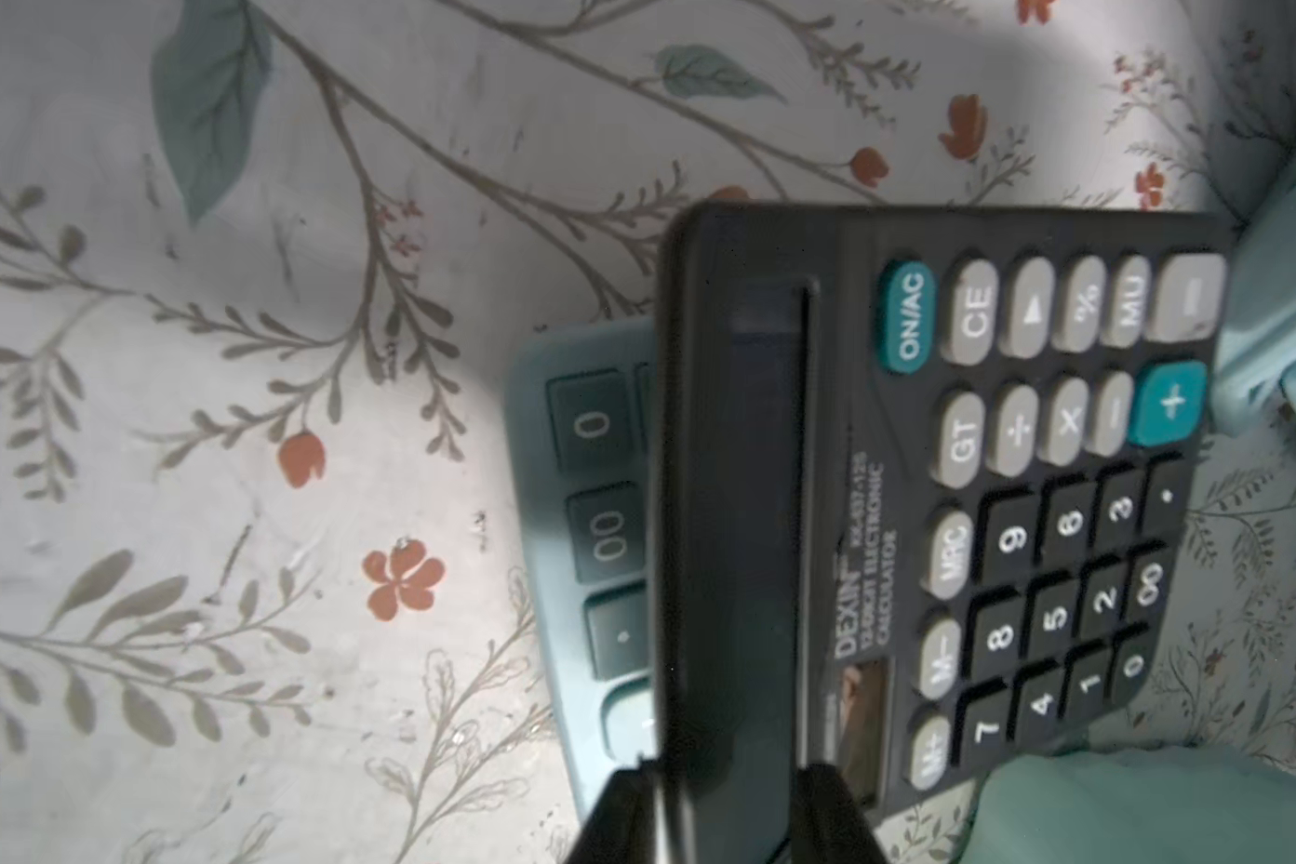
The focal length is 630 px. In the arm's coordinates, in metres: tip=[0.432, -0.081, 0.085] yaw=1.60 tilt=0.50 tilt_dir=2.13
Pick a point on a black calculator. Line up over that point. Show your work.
Black calculator: pixel (930, 379)
Spot straight below the gripper: (703, 777)
Error right in the image ≈ 0.047 m
Error up in the image ≈ 0.056 m
Image right, in the arm's axes = (cos(yaw), sin(yaw)) = (cos(1.60), sin(1.60)) = (-0.029, 1.000)
Image up, in the arm's axes = (-sin(yaw), cos(yaw)) = (-1.000, -0.029)
Move = error right × image right + error up × image up = 0.047 × (-0.029, 1.000) + 0.056 × (-1.000, -0.029) = (-0.057, 0.045) m
New position = tip + move = (0.432, -0.081) + (-0.057, 0.045) = (0.375, -0.036) m
Distance to move = √((-0.057)² + 0.045²) = 0.073 m
Lined up to begin with (within 0.02 m)? 0.073 ≥ 0.02, so no
